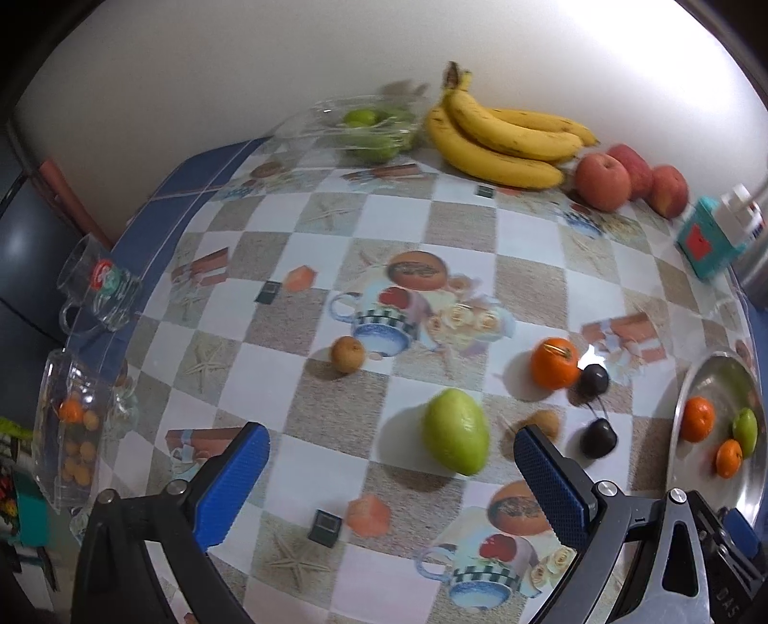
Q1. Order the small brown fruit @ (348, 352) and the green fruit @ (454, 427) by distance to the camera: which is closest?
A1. That's the green fruit.

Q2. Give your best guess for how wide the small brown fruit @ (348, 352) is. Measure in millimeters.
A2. Close to 24 mm.

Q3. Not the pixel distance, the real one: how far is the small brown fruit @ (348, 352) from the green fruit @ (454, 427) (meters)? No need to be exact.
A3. 0.08 m or so.

